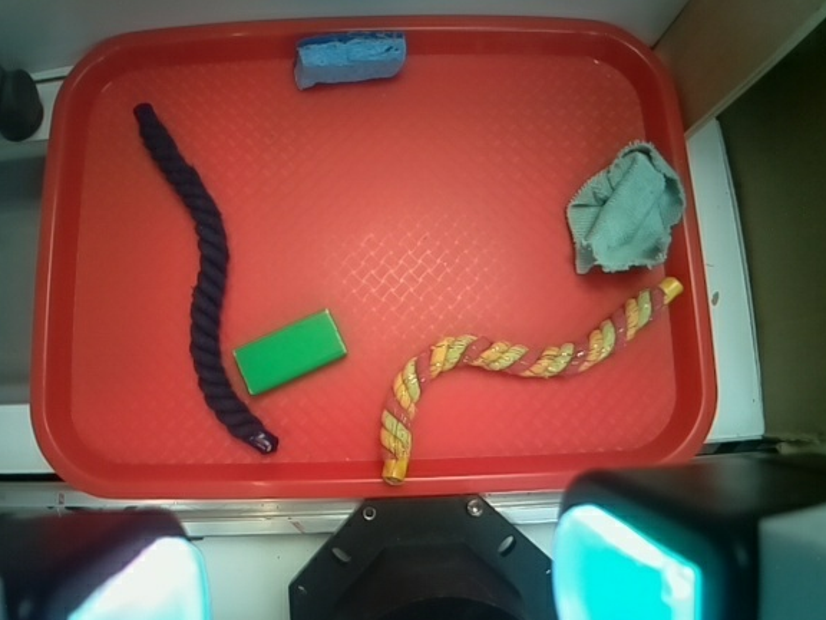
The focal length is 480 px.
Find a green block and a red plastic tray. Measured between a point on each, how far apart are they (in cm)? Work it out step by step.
Green block: at (290, 352), depth: about 26.9 cm
Red plastic tray: at (380, 472), depth: about 26.1 cm
Gap across the image: about 8.4 cm
Depth gap = 26.9 - 26.1 = 0.8 cm
Distance = sqrt(gap across the image^2 + depth gap^2) = sqrt(8.4^2 + 0.8^2) = 8.4 cm
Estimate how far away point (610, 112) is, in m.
0.307
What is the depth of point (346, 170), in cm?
29.4
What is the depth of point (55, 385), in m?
0.265
